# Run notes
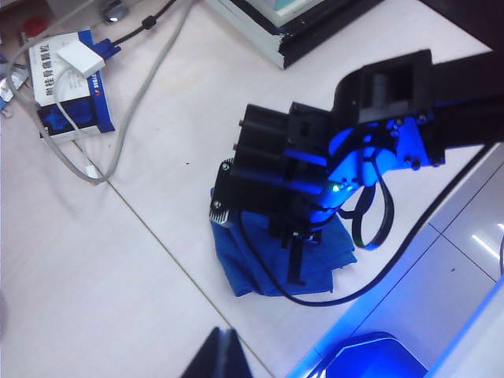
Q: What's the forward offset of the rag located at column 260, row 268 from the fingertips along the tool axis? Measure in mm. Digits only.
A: 268
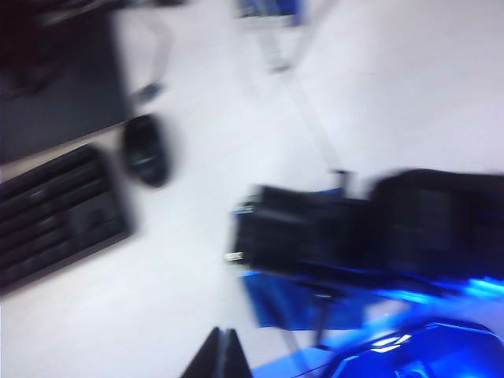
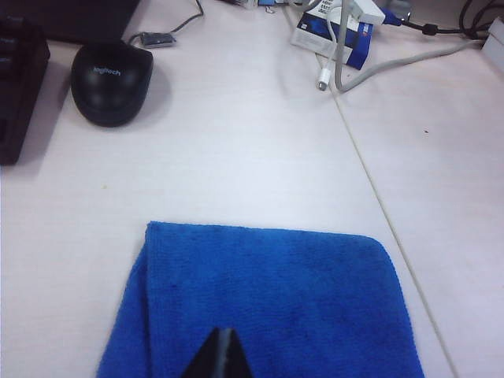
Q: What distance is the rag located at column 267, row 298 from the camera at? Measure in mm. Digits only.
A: 209
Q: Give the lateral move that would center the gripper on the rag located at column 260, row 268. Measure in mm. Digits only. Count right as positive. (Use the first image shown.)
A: 8
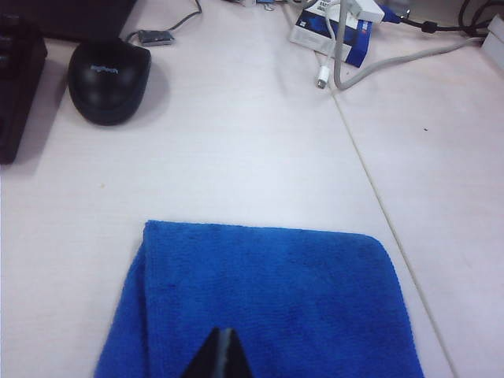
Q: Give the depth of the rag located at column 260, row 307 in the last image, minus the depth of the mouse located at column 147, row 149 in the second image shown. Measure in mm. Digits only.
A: -269
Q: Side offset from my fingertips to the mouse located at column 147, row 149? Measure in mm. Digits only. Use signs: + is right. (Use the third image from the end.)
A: -141
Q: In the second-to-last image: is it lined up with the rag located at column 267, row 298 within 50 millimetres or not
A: no
